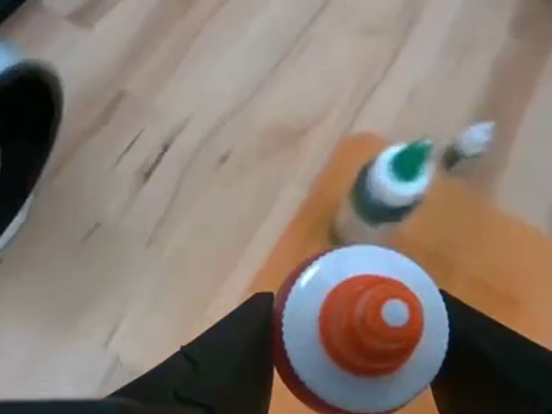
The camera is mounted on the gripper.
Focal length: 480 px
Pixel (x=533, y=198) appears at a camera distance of 34 cm.
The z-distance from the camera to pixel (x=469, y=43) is 39 cm.
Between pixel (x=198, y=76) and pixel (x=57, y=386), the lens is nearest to pixel (x=57, y=386).
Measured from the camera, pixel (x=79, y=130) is 33 cm away.
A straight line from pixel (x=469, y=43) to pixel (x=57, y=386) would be 39 cm long.
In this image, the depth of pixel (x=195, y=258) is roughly 30 cm.
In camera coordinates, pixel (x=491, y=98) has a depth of 37 cm.
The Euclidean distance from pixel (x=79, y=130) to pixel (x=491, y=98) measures 31 cm.
